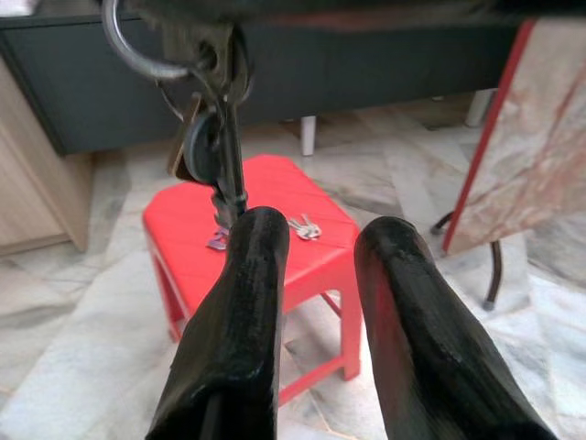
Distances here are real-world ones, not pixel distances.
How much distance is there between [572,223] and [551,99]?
2.678ft

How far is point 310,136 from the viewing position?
1.32 meters

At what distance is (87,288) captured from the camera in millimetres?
975

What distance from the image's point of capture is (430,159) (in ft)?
4.51

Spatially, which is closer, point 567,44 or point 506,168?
point 567,44

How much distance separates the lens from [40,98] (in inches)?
35.31

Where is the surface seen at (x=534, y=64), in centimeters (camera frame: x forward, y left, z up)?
(49.8, -31.9, 20.6)

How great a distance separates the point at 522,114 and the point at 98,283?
1019 millimetres

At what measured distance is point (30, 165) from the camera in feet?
2.76

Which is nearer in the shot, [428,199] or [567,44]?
[567,44]

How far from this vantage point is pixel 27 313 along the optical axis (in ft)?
3.02

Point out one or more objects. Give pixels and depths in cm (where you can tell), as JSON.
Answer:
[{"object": "red stool", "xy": [265, 192], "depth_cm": 59.1}, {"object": "keys", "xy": [215, 137]}, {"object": "ring", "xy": [128, 45]}]

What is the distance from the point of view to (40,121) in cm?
93.2

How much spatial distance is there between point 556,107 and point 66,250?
1196 millimetres

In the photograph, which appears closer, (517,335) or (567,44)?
(567,44)

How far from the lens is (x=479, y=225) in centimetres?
73.0

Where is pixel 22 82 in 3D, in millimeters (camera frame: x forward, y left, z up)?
(866, 639, 315)

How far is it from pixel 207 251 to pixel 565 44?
0.55 m
